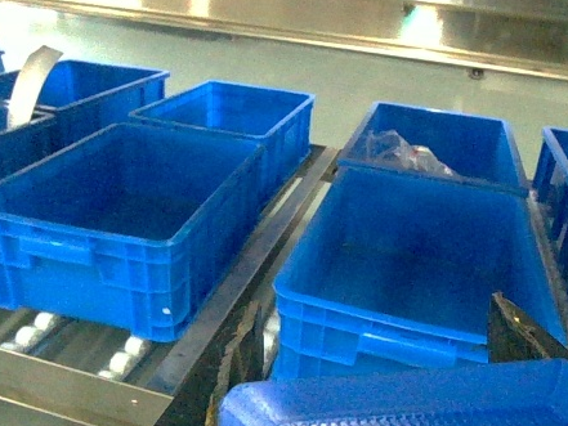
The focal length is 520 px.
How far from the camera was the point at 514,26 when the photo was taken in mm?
285

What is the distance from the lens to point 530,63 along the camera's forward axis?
0.302m

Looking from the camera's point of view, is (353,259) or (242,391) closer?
(242,391)

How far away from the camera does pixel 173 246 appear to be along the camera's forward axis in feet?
2.190

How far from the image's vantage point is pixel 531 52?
0.293m

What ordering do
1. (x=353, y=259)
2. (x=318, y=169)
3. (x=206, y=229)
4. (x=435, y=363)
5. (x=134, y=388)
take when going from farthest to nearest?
(x=318, y=169), (x=353, y=259), (x=206, y=229), (x=134, y=388), (x=435, y=363)

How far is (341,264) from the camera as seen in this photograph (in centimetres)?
90.7

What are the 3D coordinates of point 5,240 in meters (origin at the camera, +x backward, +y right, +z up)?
(-0.723, -0.369, -0.036)

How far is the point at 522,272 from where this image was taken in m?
0.741

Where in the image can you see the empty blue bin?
(399, 261)

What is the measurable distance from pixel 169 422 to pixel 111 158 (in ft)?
3.376

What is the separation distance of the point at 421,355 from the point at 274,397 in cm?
51.5

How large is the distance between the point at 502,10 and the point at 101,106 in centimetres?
106.8

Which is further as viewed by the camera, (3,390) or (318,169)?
(318,169)

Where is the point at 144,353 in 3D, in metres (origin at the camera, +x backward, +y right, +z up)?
(-0.734, -0.190, -0.194)

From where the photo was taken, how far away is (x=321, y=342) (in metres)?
0.590

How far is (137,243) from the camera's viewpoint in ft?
2.192

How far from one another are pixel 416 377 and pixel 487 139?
4.294 feet
